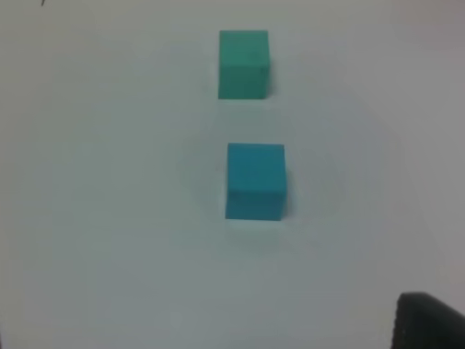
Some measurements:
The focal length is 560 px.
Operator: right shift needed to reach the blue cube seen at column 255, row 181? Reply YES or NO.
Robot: YES
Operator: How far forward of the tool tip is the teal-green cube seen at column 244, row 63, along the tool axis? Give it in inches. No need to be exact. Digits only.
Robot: 14
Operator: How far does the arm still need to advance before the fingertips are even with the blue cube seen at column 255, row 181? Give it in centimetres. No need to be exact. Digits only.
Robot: 25
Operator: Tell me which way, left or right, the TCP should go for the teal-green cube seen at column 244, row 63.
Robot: right
